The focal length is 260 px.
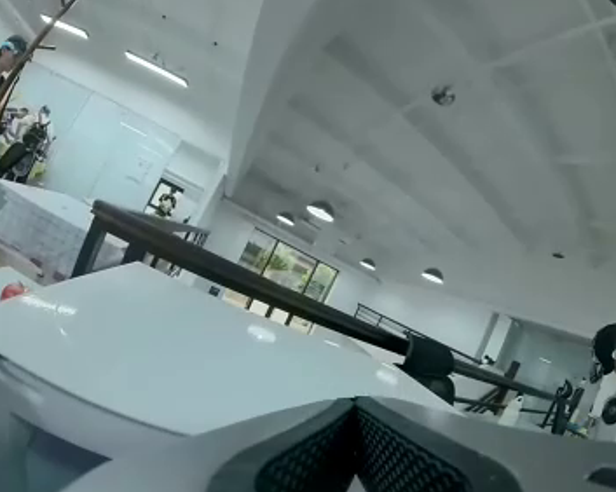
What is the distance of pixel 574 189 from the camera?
2.308m

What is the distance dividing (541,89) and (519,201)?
1.969m

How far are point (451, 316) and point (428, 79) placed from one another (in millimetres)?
4369

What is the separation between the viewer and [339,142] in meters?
4.088

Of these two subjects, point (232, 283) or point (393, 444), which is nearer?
point (393, 444)

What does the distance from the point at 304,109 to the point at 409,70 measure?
1.742 meters

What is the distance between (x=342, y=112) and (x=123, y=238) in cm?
352.4

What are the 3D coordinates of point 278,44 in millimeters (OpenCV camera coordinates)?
(-194, -1136, 1332)

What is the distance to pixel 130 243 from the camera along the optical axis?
0.741 meters

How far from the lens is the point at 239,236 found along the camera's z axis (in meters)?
5.734

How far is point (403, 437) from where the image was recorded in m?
0.068

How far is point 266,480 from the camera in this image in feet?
0.183

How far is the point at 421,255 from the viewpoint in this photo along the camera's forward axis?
5241mm

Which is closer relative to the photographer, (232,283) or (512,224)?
(232,283)

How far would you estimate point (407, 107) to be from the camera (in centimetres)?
291.9

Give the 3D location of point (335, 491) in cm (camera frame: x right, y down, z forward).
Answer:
(0.8, 9.8, 7.9)

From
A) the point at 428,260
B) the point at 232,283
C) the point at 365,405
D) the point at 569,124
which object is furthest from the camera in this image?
the point at 428,260

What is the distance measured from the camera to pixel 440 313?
487.9 cm

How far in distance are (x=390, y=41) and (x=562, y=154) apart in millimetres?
2221

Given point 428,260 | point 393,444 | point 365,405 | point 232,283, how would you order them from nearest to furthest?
1. point 393,444
2. point 365,405
3. point 232,283
4. point 428,260

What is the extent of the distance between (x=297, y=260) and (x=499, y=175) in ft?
13.462

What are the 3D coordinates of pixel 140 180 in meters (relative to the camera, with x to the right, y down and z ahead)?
(-2.636, -1.061, 3.887)

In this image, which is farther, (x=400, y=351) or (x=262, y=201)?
(x=262, y=201)
